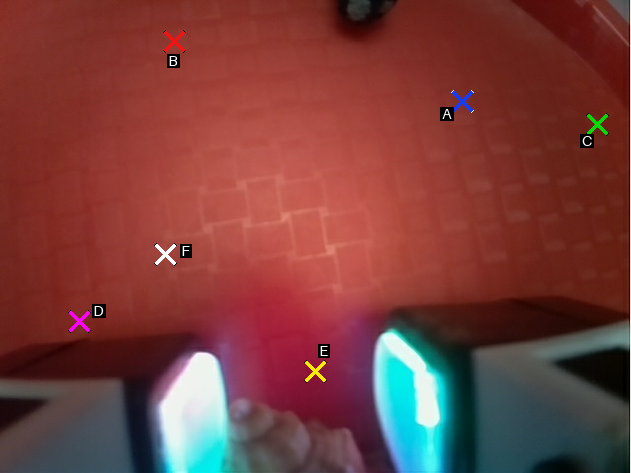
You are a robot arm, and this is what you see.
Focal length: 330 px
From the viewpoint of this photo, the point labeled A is 7.9 centimetres away.
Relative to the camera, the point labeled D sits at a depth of 6.3 centimetres.
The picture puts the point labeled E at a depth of 7.0 centimetres.
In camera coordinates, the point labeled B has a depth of 7.0 centimetres.
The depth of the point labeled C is 8.5 centimetres.
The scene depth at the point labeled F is 6.6 centimetres.
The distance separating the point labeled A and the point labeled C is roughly 4.6 centimetres.
